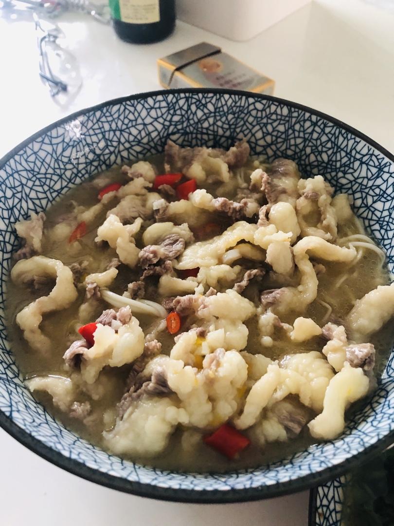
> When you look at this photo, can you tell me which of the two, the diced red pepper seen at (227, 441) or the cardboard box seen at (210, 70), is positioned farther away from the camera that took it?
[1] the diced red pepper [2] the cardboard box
2
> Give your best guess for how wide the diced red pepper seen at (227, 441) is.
1.5 cm.
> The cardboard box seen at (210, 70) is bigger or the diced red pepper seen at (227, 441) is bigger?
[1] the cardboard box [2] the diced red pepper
1
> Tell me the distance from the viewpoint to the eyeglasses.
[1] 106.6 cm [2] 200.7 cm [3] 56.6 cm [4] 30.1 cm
3
